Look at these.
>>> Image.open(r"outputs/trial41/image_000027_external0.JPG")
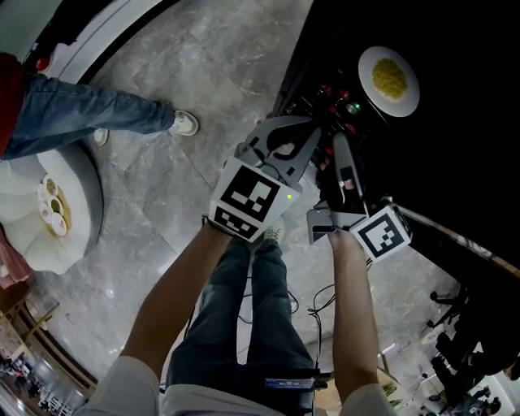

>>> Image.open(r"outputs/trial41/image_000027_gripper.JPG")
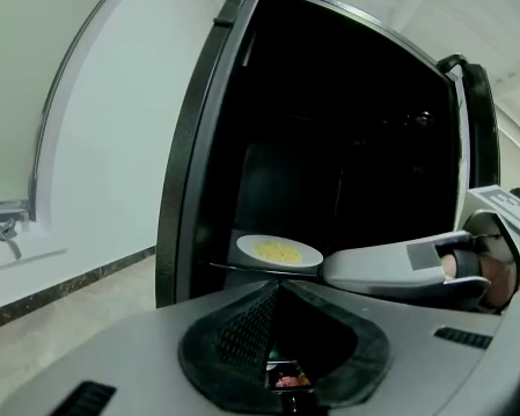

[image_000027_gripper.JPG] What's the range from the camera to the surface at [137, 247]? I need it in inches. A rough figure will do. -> about 50 inches
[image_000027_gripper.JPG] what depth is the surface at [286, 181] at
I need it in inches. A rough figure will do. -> about 18 inches
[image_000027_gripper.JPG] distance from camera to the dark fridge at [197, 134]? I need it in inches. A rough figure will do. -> about 5 inches
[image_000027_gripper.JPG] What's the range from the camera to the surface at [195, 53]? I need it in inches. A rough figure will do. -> about 49 inches
